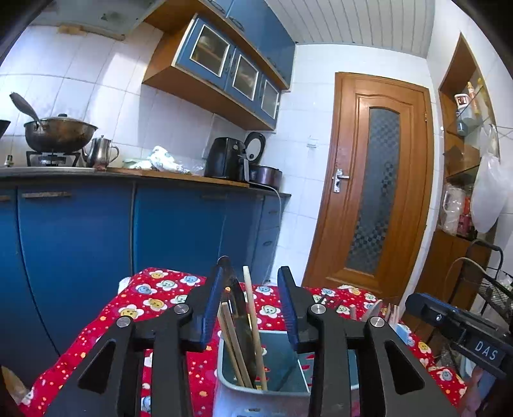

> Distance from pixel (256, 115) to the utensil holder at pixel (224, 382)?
1.49 m
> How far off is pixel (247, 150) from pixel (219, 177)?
0.46 m
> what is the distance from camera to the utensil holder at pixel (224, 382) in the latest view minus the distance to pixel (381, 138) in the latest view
-1.08 m
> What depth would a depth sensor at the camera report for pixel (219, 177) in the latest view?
1.18 m
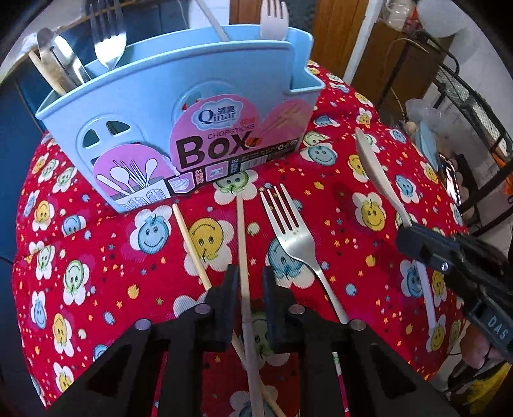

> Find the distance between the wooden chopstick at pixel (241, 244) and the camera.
0.13 m
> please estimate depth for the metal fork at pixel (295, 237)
0.14 m
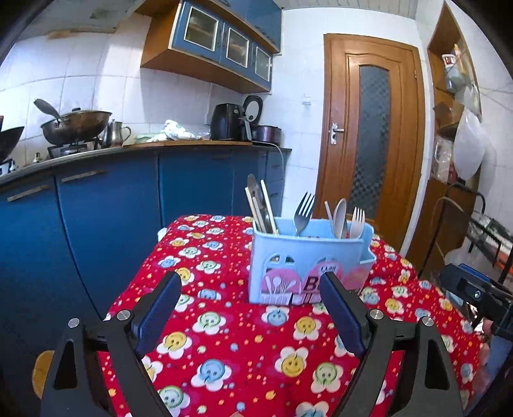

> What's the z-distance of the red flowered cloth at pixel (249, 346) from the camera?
0.19 m
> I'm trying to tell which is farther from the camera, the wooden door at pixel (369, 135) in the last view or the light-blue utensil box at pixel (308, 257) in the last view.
the wooden door
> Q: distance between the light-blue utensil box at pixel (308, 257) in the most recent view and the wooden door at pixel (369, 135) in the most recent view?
1.49 m
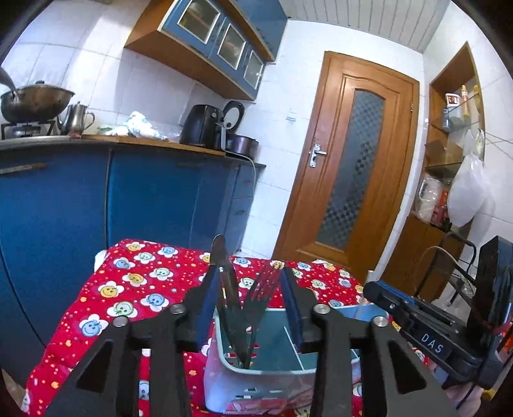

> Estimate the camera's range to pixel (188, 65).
0.89 m
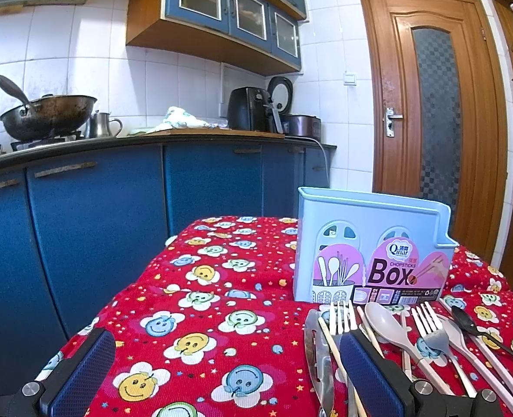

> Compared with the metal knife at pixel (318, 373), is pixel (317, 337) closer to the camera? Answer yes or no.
no
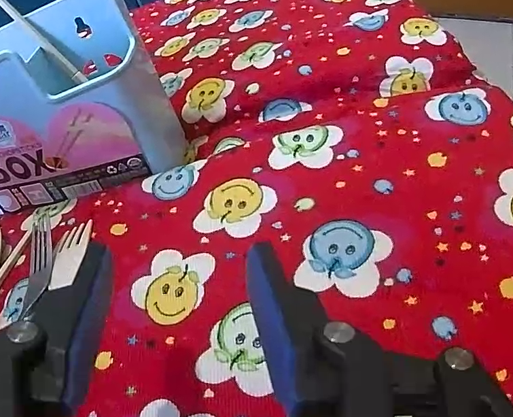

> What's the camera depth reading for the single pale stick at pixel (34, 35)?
0.22 m
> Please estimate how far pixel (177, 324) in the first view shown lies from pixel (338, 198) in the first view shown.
1.48 m
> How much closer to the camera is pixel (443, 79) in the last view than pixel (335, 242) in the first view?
1.16 m
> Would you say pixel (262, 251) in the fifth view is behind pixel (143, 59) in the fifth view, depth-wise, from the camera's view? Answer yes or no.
no
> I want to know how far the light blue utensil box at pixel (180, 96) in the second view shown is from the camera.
0.08 m
